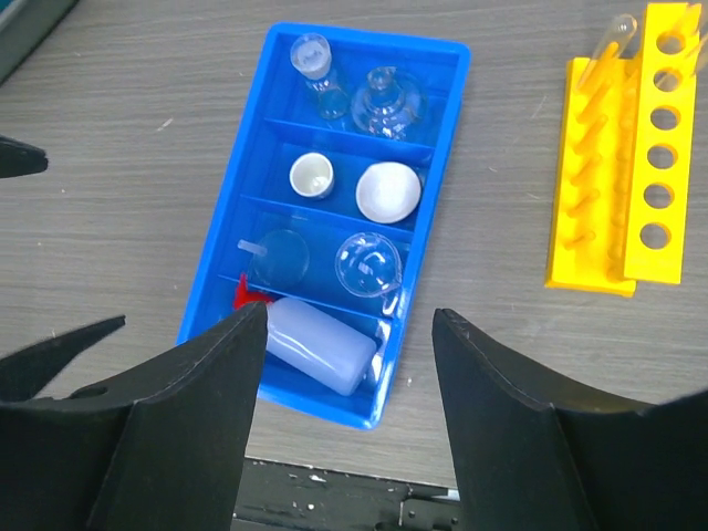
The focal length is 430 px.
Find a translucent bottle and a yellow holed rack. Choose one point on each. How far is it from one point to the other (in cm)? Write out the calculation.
Translucent bottle: pixel (311, 54), depth ~ 40.1 cm
Yellow holed rack: pixel (603, 215), depth ~ 40.7 cm
Offset across the image ~ 31.3 cm
Depth offset = 40.7 - 40.1 = 0.6 cm
Distance = sqrt(offset across the image**2 + depth offset**2) = sqrt(31.3**2 + 0.6**2) = 31.3 cm
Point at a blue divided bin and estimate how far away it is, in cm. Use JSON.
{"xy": [281, 127], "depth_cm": 44.4}
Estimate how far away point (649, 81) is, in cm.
34.1
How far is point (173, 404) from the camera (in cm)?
7.5
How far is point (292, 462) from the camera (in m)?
0.45
